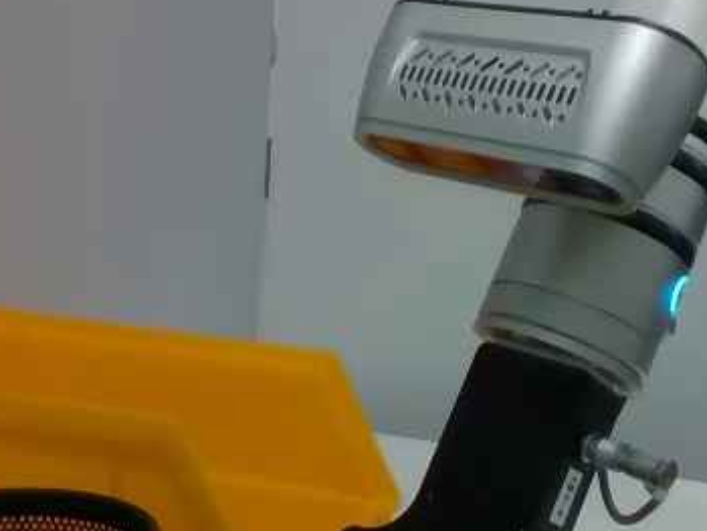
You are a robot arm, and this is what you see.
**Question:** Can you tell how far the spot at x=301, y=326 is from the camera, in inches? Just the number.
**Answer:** 37.2

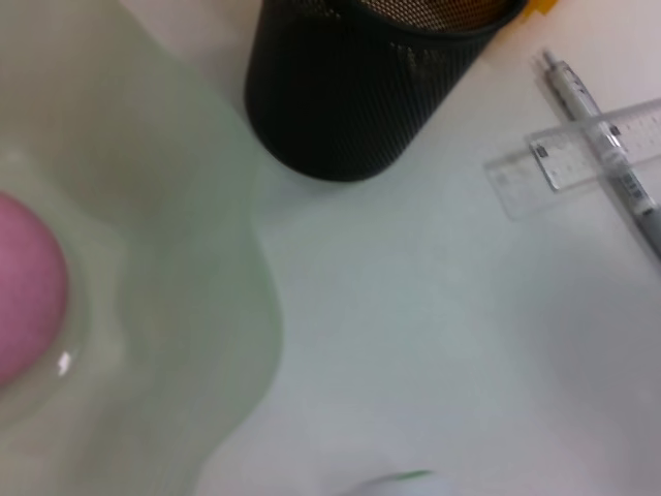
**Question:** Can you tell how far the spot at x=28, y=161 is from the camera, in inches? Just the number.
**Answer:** 9.6

